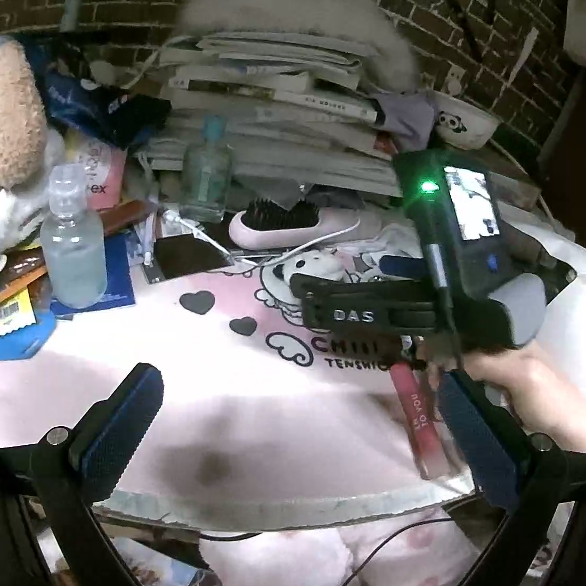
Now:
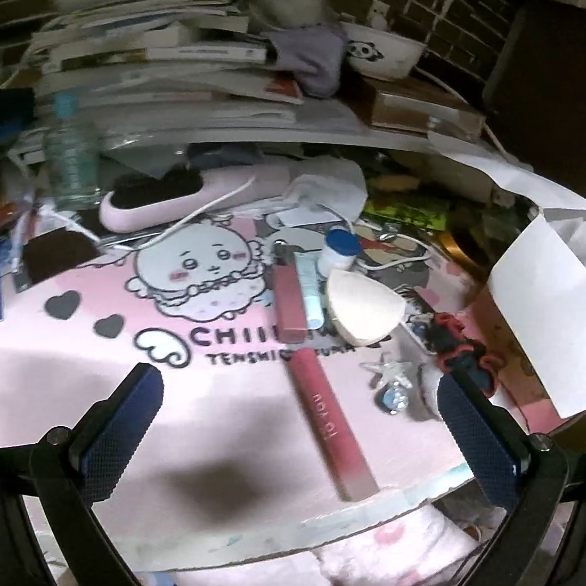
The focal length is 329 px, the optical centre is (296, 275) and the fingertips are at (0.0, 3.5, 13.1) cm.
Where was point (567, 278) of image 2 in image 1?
out of view
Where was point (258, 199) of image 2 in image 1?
[356, 239]
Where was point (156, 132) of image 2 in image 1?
[282, 168]
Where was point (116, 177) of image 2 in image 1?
[250, 200]
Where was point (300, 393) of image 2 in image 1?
[397, 394]
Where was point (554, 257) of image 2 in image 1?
[585, 312]
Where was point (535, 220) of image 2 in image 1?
[572, 283]
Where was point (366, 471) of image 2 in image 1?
[444, 456]
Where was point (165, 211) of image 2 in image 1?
[287, 237]
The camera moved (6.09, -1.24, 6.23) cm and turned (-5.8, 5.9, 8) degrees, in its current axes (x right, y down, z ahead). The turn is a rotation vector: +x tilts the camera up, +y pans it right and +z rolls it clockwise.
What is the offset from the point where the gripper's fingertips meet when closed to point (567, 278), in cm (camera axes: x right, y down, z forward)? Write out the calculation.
In image 1: out of view, so can't triangulate
Depth ≈ 16.5 cm
Right of the camera ≈ 18.2 cm
Down from the camera ≈ 0.2 cm
From the fingertips = (right, down, depth) - fingertips = (18.2, 0.2, 16.5) - (0.0, 3.5, 13.1) = (18.2, -3.3, 3.4) cm
If I closed now, would that point be between the fingertips? no
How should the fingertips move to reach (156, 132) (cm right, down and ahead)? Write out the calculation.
In image 1: (282, 168)
Lens distortion: too large to triangulate
Depth ≈ 25.8 cm
Right of the camera ≈ -12.6 cm
Down from the camera ≈ -12.9 cm
From the fingertips = (right, down, depth) - fingertips = (-12.6, -12.9, 25.8) - (0.0, 3.5, 13.1) = (-12.6, -16.4, 12.7) cm
If I closed now, would that point be between the fingertips? no
